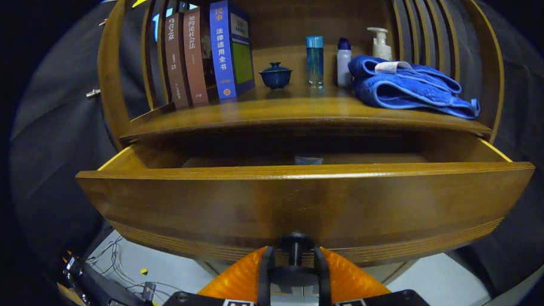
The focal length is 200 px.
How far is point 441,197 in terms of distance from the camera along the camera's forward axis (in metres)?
0.097

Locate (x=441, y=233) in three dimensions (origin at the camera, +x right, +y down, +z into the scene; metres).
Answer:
(0.148, 0.078, 0.109)

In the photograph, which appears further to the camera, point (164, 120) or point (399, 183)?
point (164, 120)

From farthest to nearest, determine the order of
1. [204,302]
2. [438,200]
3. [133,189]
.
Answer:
[133,189], [438,200], [204,302]

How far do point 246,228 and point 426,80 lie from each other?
0.905 ft

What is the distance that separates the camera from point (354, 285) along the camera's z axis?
0.231 feet

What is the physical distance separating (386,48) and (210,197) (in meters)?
0.446

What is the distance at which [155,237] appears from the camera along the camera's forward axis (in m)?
0.162

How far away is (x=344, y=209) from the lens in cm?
11.3

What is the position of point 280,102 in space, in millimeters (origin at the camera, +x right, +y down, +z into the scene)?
(10, -77, 255)

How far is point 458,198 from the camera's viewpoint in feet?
0.309

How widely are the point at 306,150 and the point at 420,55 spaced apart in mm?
346

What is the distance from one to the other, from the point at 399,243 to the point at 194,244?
0.596ft

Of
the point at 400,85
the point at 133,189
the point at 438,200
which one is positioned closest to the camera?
the point at 438,200

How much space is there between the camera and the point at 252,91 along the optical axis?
412 millimetres

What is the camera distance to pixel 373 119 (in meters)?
0.165

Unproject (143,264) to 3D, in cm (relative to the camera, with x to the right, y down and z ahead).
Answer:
(-59.2, 51.8, 57.5)

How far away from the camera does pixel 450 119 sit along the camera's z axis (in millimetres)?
158

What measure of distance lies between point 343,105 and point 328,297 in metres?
0.214

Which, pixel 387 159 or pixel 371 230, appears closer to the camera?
pixel 371 230

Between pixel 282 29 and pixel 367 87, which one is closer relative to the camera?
pixel 367 87

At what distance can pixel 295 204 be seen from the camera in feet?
0.383

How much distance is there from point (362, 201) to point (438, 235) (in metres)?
0.101
